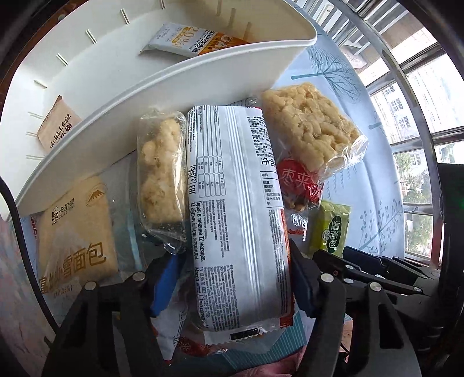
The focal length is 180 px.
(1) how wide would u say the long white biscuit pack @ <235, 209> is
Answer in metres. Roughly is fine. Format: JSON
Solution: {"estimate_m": 0.05}
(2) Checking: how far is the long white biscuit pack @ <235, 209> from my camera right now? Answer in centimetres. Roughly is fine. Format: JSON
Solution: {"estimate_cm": 10}
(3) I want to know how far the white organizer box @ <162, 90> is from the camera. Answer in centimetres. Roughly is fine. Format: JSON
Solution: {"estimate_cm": 8}
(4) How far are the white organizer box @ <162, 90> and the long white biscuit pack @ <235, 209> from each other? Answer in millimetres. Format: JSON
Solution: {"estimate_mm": 80}
